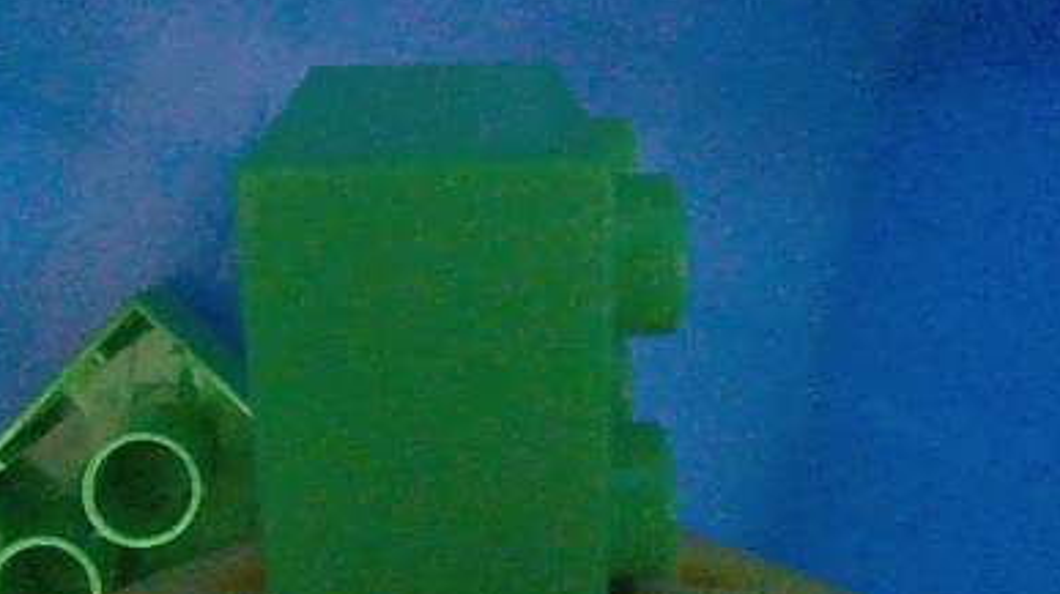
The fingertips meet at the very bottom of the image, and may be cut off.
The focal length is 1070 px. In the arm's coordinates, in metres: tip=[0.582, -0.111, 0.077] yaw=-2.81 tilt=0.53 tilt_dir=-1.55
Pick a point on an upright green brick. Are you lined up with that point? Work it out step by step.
Upright green brick: pixel (431, 417)
Spot straight below the gripper: (471, 586)
Offset right in the image ≈ -0.009 m
Offset up in the image ≈ 0.021 m
Image right, in the arm's axes = (cos(yaw), sin(yaw)) = (cos(-2.81), sin(-2.81)) = (-0.946, -0.326)
Image up, in the arm's axes = (-sin(yaw), cos(yaw)) = (0.326, -0.946)
Move = offset right · image right + offset up · image up = -0.009 · (-0.946, -0.326) + 0.021 · (0.326, -0.946) = (0.015, -0.017) m
Target = tip + move = (0.582, -0.111) + (0.015, -0.017) = (0.597, -0.128) m
Distance to move = √(0.015² + (-0.017)²) = 0.023 m
Lined up (within 0.02 m)? 0.023 ≥ 0.02, so no
